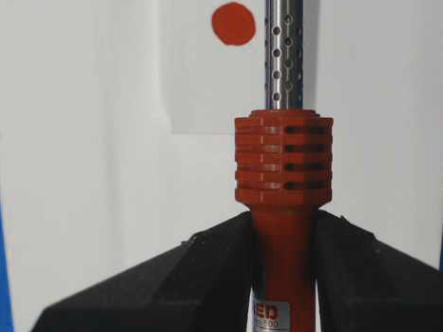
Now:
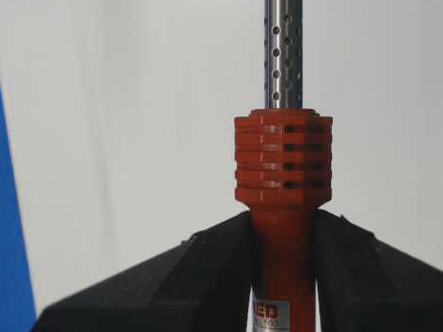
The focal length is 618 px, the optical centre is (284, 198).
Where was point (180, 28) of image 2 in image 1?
[175, 171]
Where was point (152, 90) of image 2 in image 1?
[147, 226]
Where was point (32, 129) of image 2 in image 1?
[32, 260]
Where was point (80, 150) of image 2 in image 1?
[76, 279]
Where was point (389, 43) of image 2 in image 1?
[370, 187]
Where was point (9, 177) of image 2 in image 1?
[8, 301]
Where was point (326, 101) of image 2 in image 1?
hidden
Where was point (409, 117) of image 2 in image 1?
hidden
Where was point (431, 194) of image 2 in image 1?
hidden
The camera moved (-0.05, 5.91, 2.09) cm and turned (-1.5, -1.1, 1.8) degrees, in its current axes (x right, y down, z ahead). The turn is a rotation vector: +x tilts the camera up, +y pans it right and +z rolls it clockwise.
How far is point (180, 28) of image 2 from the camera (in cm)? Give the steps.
Match in image 1: (175, 171)
Lens distortion: small
Without the rotation = (175, 171) rotated by (1.5, 1.1, -1.8) degrees = (186, 158)
Disparity in y = 158 - 28 = 130 px
Pixels from centre = 158 - 198 = -40 px
Depth = (focal length × move down - pixels from centre × move ahead) / disparity = (618 × 5.91 - (-40) × 2.09) / 130 = (3652.38 - (-83.6)) / 130 = 3735.98 / 130 = 28.7 cm
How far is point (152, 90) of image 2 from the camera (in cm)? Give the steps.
Match in image 1: (147, 226)
Lens distortion: small
Without the rotation = (147, 226) rotated by (1.5, 1.1, -1.8) degrees = (160, 214)
Disparity in y = 214 - 90 = 124 px
Pixels from centre = 214 - 198 = 16 px
Depth = (focal length × move down - pixels from centre × move ahead) / disparity = (618 × 5.91 - 16 × 2.09) / 124 = (3652.38 - 33.44) / 124 = 3618.94 / 124 = 29.2 cm
